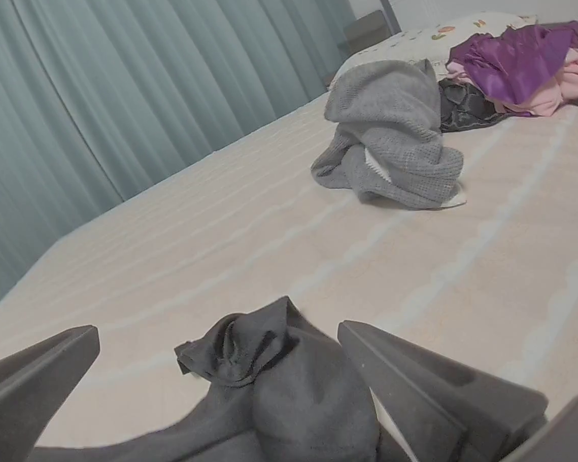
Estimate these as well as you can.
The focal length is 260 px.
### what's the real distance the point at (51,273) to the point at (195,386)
700mm

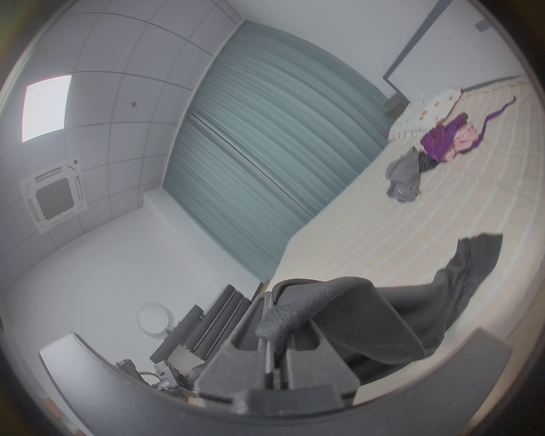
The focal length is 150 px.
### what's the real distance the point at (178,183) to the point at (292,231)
2257mm

